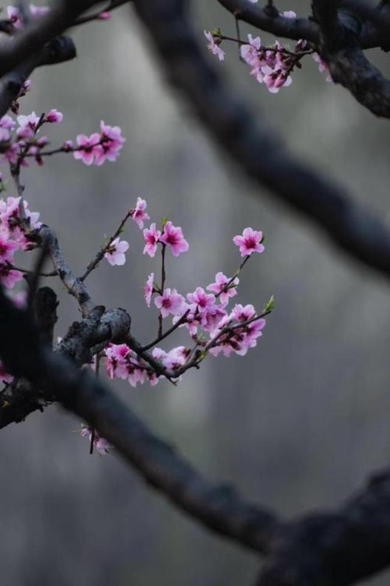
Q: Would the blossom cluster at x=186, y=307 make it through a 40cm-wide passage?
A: yep
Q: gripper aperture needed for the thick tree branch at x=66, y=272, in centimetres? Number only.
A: 1.5
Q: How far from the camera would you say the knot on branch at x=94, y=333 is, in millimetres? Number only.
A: 1398
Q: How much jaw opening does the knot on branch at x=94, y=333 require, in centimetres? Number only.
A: 3.7
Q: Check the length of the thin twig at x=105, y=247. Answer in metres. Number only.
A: 0.104
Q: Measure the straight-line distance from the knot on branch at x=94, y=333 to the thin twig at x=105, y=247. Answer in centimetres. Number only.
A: 26.0
